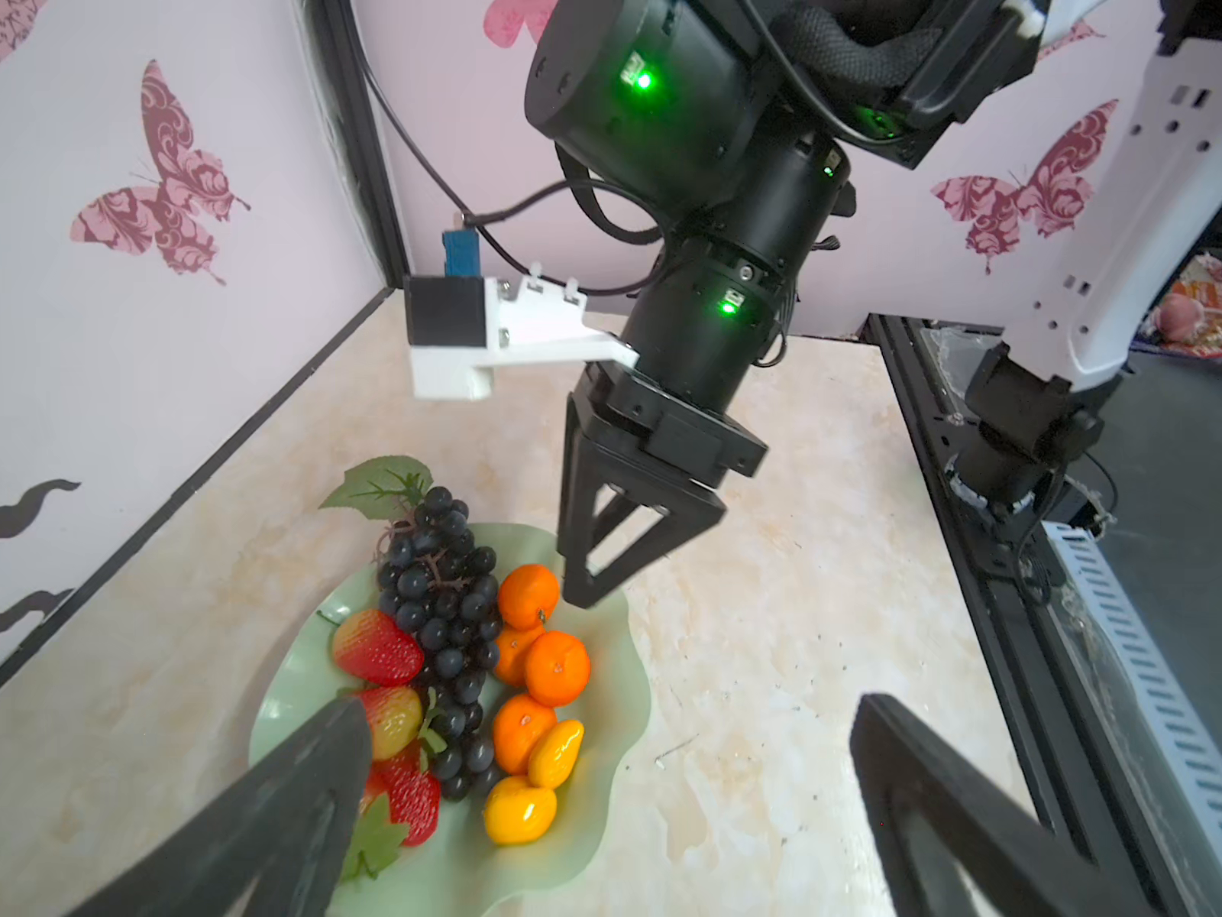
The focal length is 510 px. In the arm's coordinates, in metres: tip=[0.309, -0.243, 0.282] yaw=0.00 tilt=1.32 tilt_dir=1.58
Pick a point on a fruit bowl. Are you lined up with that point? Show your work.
Fruit bowl: pixel (457, 873)
Spot straight below the gripper: below the image
Error right in the image ≈ -0.086 m
Error up in the image ≈ 0.027 m
Image right, in the arm's axes = (cos(yaw), sin(yaw)) = (cos(0.00), sin(0.00)) = (1.000, 0.000)
Image up, in the arm's axes = (-sin(yaw), cos(yaw)) = (0.000, 1.000)
Move = error right × image right + error up × image up = -0.086 × (1.000, 0.000) + 0.027 × (0.000, 1.000) = (-0.086, 0.027) m
New position = tip + move = (0.309, -0.243) + (-0.086, 0.027) = (0.223, -0.216) m
Length of the move = √((-0.086)² + 0.027²) = 0.090 m
Lined up (within 0.02 m)? 0.090 ≥ 0.02, so no
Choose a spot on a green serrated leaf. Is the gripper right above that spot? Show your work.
Green serrated leaf: pixel (386, 482)
Spot straight below the gripper: below the image
Error right in the image ≈ -0.155 m
Error up in the image ≈ 0.216 m
Image right, in the arm's axes = (cos(yaw), sin(yaw)) = (cos(0.00), sin(0.00)) = (1.000, 0.000)
Image up, in the arm's axes = (-sin(yaw), cos(yaw)) = (0.000, 1.000)
Move = error right × image right + error up × image up = -0.155 × (1.000, 0.000) + 0.216 × (0.000, 1.000) = (-0.155, 0.216) m
New position = tip + move = (0.309, -0.243) + (-0.155, 0.216) = (0.154, -0.027) m
Length of the move = √((-0.155)² + 0.216²) = 0.266 m
Lined up (within 0.02 m)? 0.266 ≥ 0.02, so no
